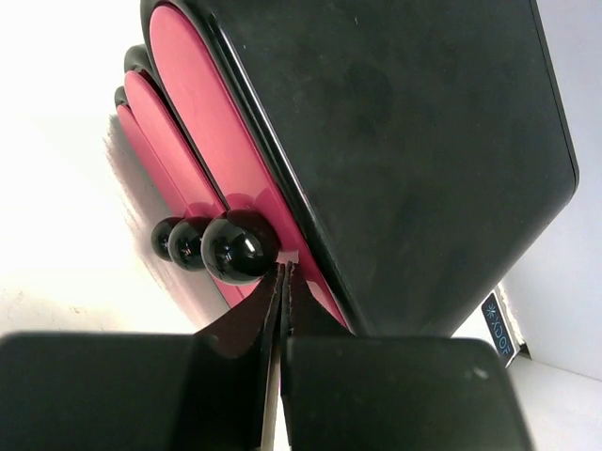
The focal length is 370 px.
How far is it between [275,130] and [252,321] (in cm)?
6.2

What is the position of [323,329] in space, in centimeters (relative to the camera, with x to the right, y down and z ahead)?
(0.5, 2.2, 8.3)

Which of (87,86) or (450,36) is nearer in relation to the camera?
(450,36)

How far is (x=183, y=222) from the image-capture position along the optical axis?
0.20 meters

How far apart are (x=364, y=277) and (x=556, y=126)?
0.16m

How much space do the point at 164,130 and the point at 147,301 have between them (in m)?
0.14

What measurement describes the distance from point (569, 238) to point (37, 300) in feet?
1.68

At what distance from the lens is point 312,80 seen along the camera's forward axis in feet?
0.41

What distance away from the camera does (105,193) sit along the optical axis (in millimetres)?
256

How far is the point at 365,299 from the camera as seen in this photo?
140 mm

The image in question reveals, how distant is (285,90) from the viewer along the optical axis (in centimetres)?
12.0

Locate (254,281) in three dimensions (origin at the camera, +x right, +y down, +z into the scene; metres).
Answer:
(-0.019, 0.020, 0.147)

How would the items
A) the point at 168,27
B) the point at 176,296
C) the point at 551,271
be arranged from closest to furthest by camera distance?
the point at 168,27 < the point at 176,296 < the point at 551,271

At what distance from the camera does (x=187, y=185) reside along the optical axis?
0.655 feet

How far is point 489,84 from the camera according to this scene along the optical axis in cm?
17.7

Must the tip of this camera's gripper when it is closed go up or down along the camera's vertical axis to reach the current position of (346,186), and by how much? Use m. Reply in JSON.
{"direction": "up", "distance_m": 0.033}

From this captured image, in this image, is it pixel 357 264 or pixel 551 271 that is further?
pixel 551 271

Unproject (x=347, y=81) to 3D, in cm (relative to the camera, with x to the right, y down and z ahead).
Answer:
(1.7, -5.4, 13.3)

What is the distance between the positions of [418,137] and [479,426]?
13.8 centimetres

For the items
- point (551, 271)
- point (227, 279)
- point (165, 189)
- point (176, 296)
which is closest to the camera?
point (227, 279)

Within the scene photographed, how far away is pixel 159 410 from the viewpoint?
30 millimetres

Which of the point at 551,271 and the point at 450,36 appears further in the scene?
the point at 551,271

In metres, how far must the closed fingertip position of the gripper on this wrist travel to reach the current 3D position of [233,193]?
0.04

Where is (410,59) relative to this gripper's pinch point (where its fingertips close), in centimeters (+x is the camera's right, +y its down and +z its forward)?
(5.1, -8.7, 0.0)

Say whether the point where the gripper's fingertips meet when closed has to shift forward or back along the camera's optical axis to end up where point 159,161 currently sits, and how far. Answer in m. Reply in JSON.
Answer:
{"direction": "forward", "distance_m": 0.068}

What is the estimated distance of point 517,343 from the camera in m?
0.55

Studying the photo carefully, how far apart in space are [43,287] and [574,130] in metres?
0.47
